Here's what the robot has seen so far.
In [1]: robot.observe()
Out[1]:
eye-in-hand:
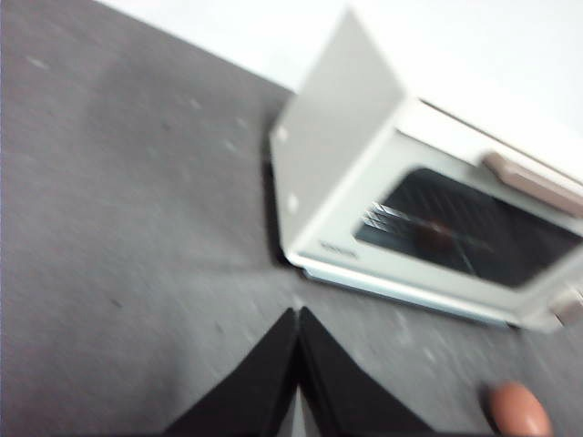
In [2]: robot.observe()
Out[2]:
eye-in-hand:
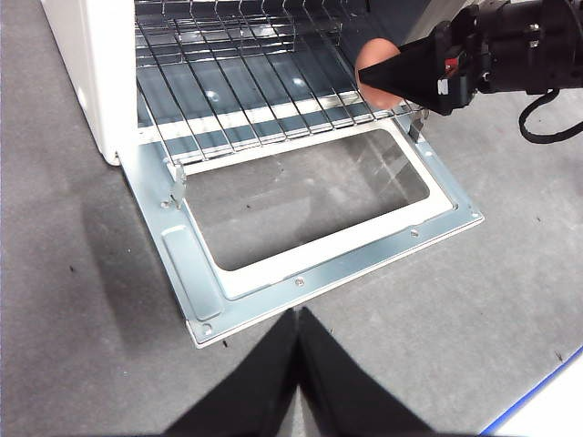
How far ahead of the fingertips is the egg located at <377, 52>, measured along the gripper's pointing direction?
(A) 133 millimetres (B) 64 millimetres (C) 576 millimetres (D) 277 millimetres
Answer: (D) 277 millimetres
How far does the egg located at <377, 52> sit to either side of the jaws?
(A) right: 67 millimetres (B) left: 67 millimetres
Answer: (A) right: 67 millimetres
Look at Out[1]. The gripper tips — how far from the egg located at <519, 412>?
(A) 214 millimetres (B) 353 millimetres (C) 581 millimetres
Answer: (B) 353 millimetres
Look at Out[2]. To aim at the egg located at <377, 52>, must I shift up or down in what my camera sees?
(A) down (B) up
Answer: (B) up
